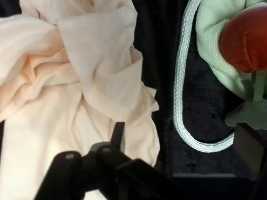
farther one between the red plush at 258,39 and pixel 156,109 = pixel 156,109
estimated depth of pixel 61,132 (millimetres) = 245
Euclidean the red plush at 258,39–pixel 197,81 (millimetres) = 98
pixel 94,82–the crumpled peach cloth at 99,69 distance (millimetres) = 16
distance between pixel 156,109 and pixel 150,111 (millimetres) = 9
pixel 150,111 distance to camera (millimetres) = 271
